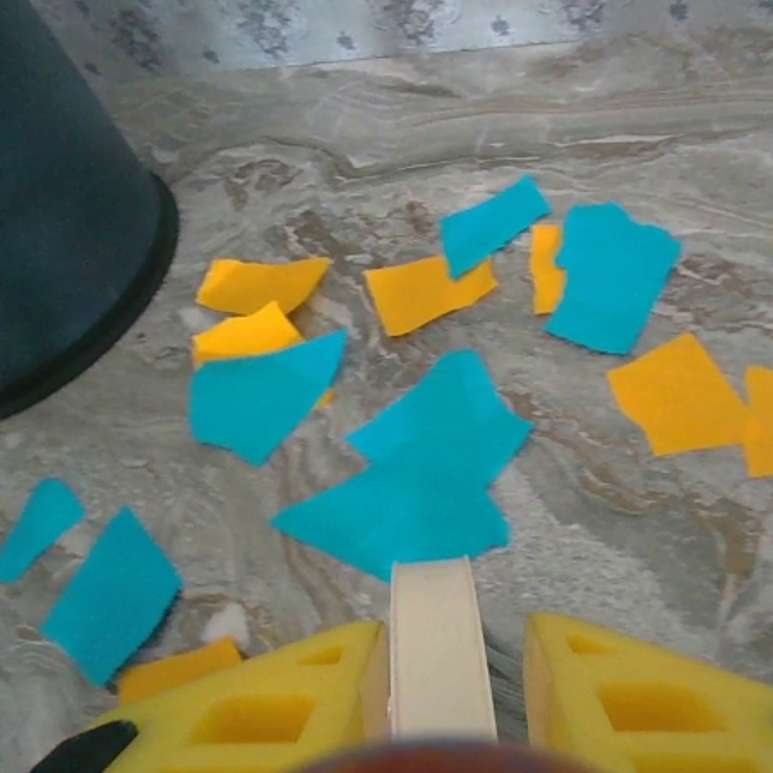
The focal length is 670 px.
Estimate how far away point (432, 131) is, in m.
0.429
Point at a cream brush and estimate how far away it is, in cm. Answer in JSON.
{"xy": [443, 635], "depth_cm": 9.3}
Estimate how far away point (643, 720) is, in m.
0.072
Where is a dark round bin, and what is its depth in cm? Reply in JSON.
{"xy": [0, 206], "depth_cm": 31.4}
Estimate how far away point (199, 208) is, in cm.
43.5
